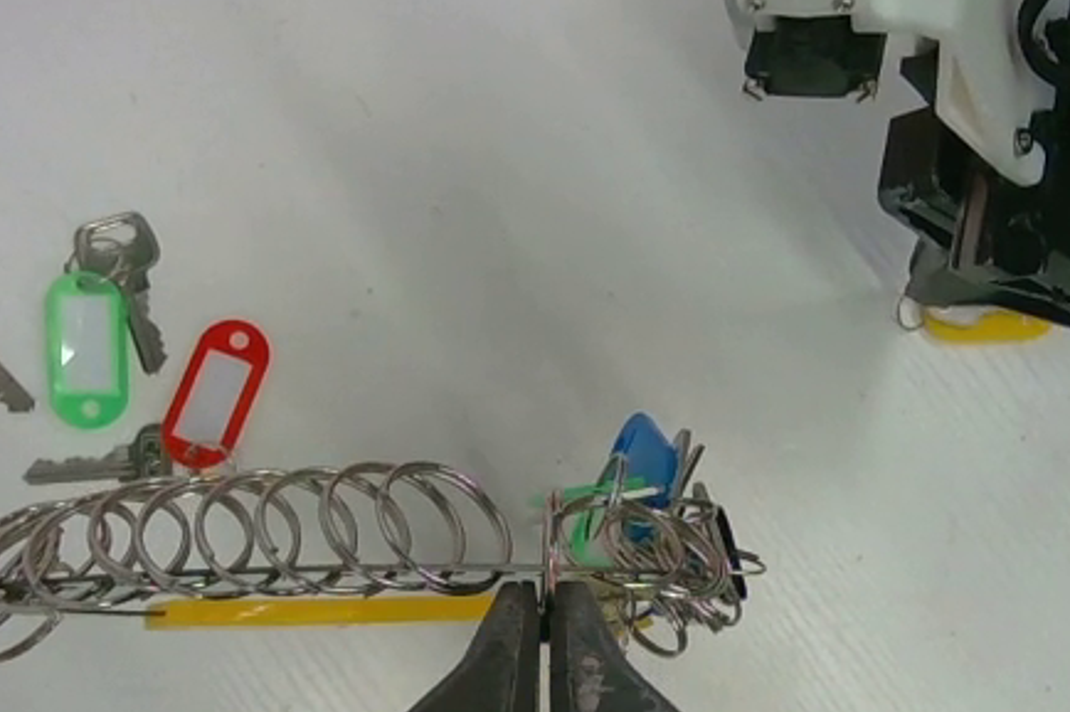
From this view, does the green tag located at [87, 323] appear wider than 1 cm? Answer yes or no.
=> yes
To drag the green tag across to the silver key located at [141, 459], does it go up or down in the image?
=> down
